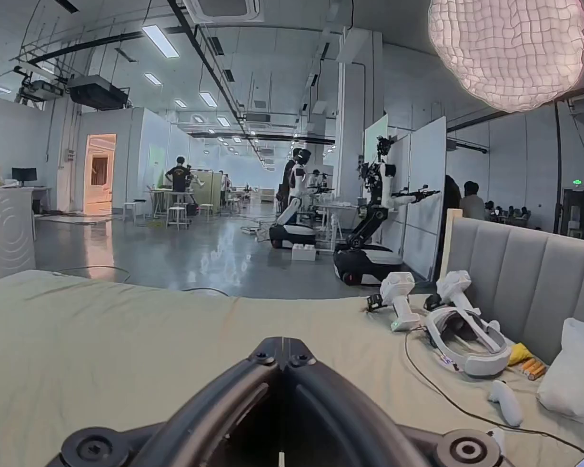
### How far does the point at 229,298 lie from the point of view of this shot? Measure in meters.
Approximately 0.993 m

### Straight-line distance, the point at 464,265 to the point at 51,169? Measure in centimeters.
Approximately 812.4 cm

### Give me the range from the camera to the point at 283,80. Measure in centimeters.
Approximately 690.4 cm

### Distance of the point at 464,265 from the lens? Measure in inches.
Approximately 36.6 in

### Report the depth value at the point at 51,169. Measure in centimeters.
Approximately 496.6 cm

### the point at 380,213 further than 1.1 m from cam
Yes

